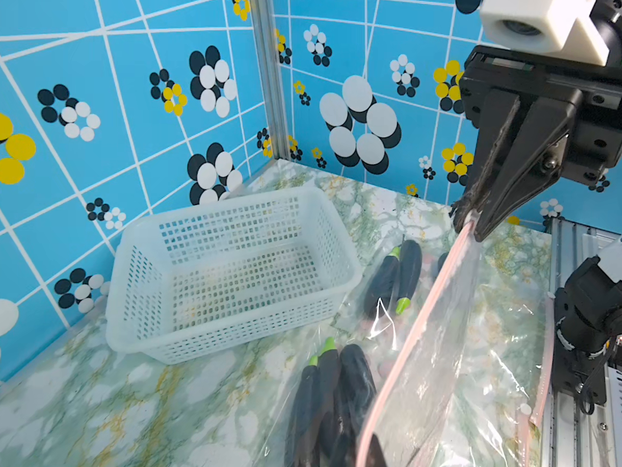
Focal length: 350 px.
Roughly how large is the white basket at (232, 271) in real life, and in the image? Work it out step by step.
Physical size ≈ 36.2 cm
Edges: (107, 306), (347, 234)
Size in pixels = √((347 − 107)² + (306 − 234)²) = 251 px
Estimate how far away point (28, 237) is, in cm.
51.0
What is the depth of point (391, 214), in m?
0.813
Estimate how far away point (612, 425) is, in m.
0.485
